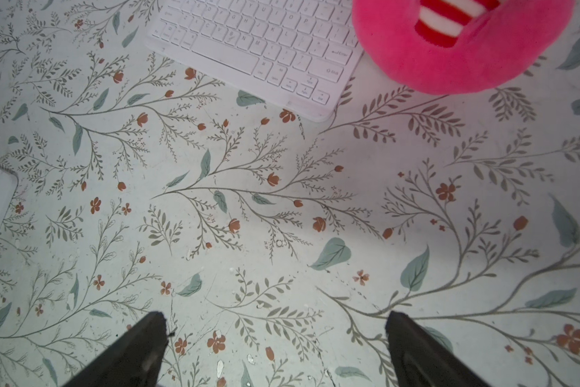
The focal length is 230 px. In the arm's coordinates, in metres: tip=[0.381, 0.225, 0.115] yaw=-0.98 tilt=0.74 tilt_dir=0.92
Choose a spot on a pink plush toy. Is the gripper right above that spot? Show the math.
Pink plush toy: at (458, 46)
Spot straight below the gripper: (313, 291)
Offset right in the picture ≈ 0.101 m
Offset up in the picture ≈ 0.143 m
Picture right, in the arm's axes = (cos(yaw), sin(yaw)) = (cos(-0.98), sin(-0.98)) = (0.557, -0.830)
Picture up, in the arm's axes = (-sin(yaw), cos(yaw)) = (0.830, 0.557)
Move = offset right · picture right + offset up · picture up = 0.101 · (0.557, -0.830) + 0.143 · (0.830, 0.557) = (0.175, -0.004) m
New position = tip + move = (0.381, 0.225) + (0.175, -0.004) = (0.556, 0.221) m
Length of the move = √(0.175² + (-0.004)²) = 0.175 m
Lined up (within 0.02 m)? 0.175 ≥ 0.02, so no
